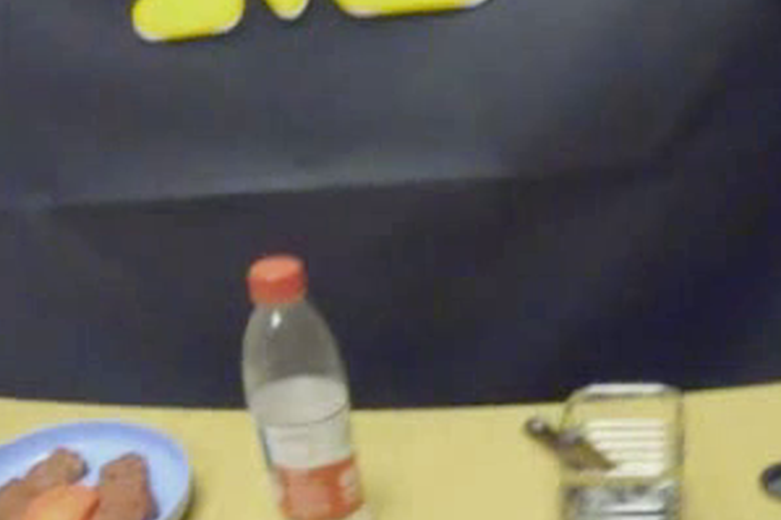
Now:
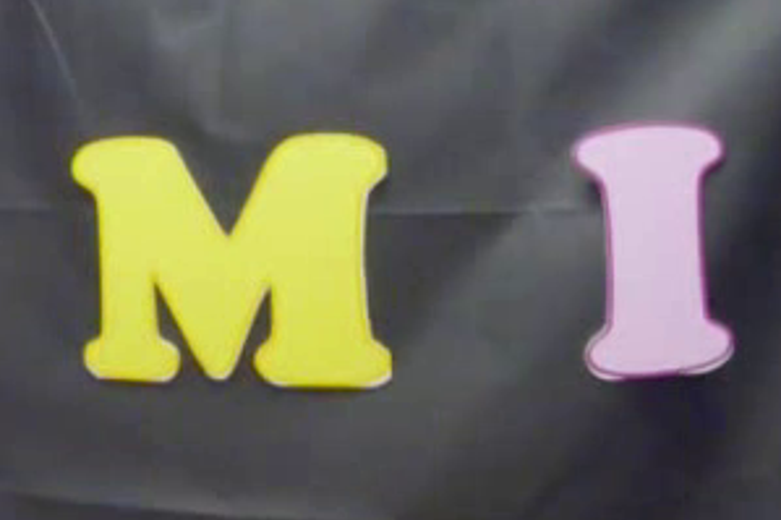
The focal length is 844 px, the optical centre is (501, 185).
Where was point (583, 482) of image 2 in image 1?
[732, 110]
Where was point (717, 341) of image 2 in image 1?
out of view
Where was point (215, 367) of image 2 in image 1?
[286, 3]
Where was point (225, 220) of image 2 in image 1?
out of view
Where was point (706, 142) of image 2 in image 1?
out of view
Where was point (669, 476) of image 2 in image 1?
out of view
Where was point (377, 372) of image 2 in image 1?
out of view
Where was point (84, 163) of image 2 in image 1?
out of view
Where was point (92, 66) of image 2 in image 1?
out of view
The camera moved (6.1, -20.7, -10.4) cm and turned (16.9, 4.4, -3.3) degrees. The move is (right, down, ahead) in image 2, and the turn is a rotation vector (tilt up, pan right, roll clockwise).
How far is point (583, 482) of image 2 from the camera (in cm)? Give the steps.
Match in image 1: (732, 110)
Lens distortion: too large to triangulate
Depth by eye ≈ 87.5 cm
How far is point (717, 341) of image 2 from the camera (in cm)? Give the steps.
Match in image 1: out of view, so can't triangulate
Depth by eye ≈ 87.9 cm
